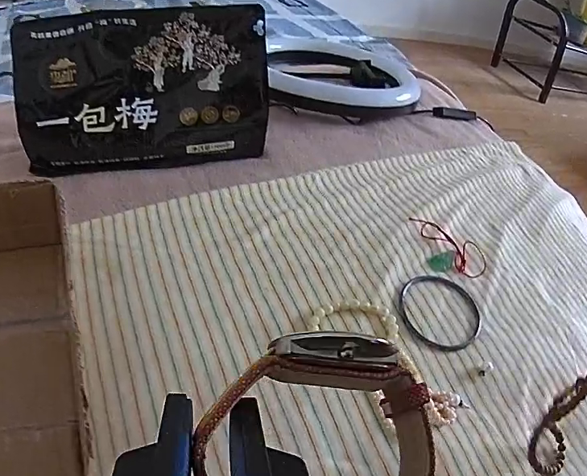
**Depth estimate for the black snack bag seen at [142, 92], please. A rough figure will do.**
0.43 m.

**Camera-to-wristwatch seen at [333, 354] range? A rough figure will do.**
0.11 m.

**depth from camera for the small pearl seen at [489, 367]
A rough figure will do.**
0.33 m.

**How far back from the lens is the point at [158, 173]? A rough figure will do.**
0.45 m.

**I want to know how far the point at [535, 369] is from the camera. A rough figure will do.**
0.34 m.

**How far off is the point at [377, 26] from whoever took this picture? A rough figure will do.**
1.92 m.

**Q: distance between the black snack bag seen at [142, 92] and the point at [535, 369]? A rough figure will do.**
0.41 m.

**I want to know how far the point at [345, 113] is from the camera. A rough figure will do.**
0.57 m.

